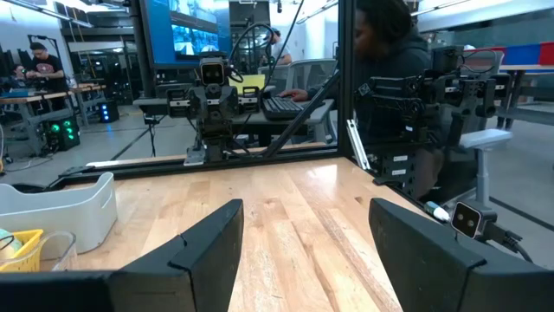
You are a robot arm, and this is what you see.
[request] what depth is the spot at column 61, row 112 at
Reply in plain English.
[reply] From the lens, the spot at column 61, row 112 is about 13.0 feet away.
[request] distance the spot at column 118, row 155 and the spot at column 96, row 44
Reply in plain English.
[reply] The estimated distance from the spot at column 96, row 44 to the spot at column 118, row 155 is 7.5 feet.
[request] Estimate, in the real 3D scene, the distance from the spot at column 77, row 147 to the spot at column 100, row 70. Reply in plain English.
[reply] The vector from the spot at column 77, row 147 to the spot at column 100, row 70 has a length of 4.7 feet.
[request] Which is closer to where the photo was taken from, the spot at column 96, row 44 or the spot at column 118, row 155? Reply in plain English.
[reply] Measured from the camera, the closer of the spot at column 96, row 44 and the spot at column 118, row 155 is the spot at column 118, row 155.
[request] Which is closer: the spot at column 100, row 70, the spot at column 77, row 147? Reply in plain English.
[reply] In this photo, of the spot at column 100, row 70 and the spot at column 77, row 147, the one closer to the camera is the spot at column 77, row 147.
